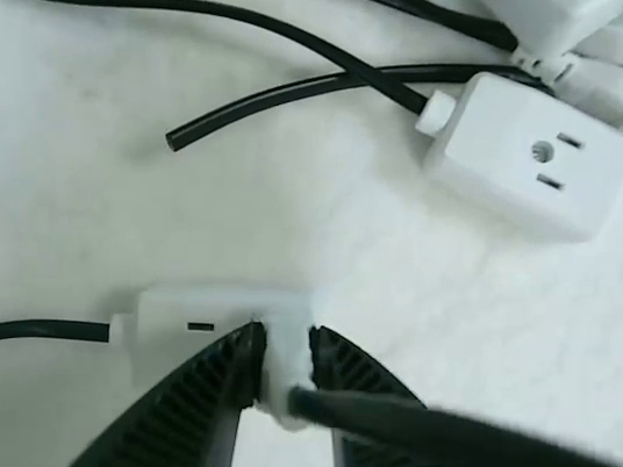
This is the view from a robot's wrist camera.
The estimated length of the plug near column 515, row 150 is 5.1 cm.
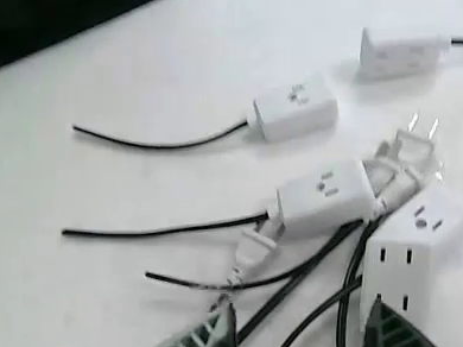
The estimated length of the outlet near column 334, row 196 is 4.9 cm.
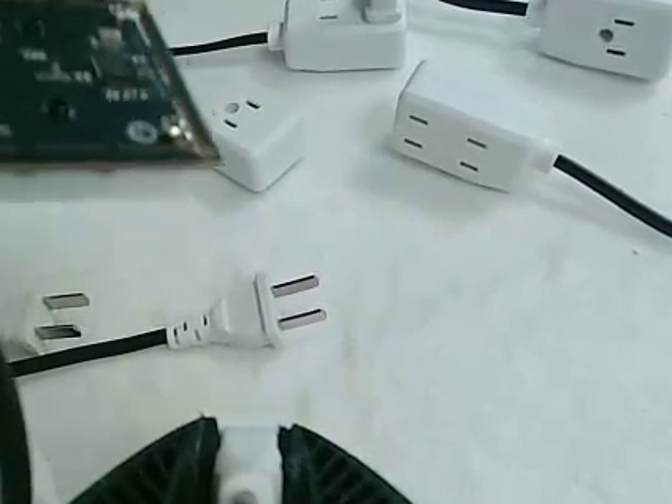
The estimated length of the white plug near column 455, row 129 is 5.4 cm.
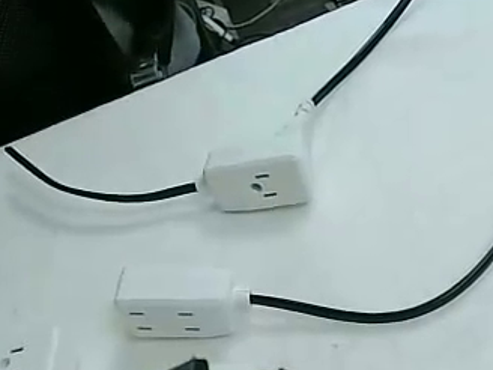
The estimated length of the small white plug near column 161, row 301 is 5.5 cm.
